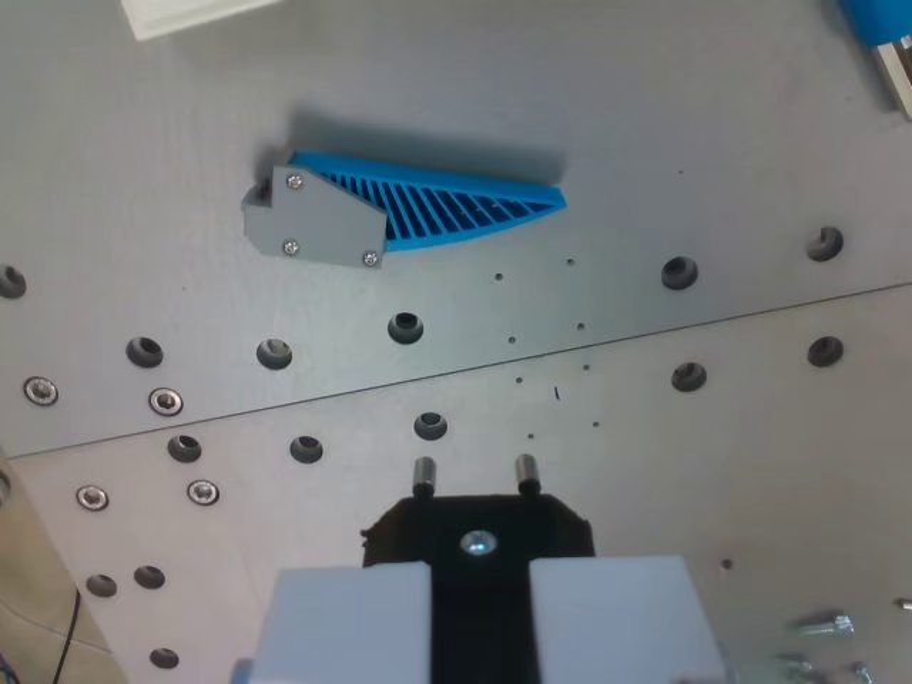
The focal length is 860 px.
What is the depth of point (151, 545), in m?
0.509
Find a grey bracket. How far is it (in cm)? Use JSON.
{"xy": [308, 220], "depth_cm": 37.8}
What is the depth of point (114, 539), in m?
0.507
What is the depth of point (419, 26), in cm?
38.0
